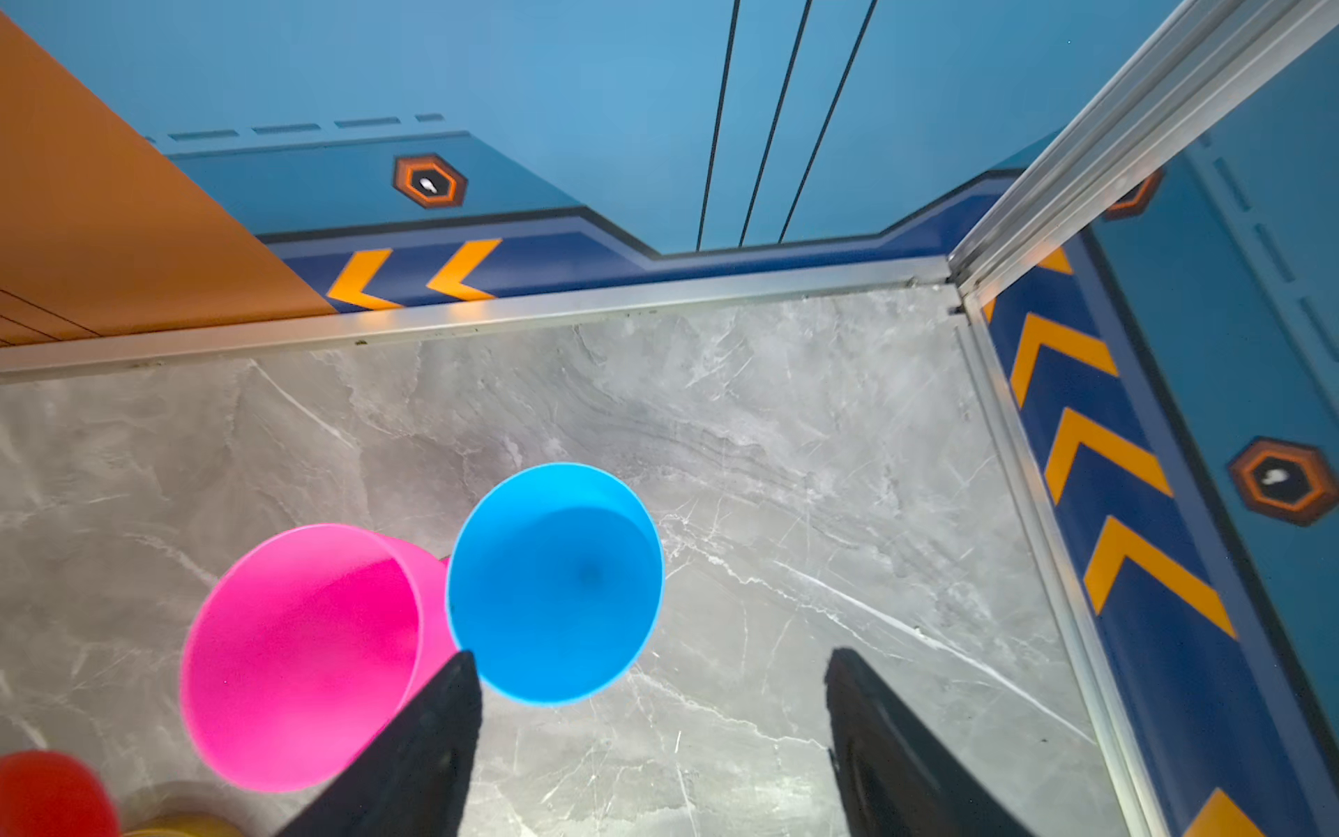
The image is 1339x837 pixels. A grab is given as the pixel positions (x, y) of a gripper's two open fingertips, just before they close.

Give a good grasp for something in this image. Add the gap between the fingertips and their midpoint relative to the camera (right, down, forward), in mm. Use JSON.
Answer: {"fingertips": [[473, 681], [511, 464]], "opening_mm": 85, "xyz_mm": [-71, 66, 206]}

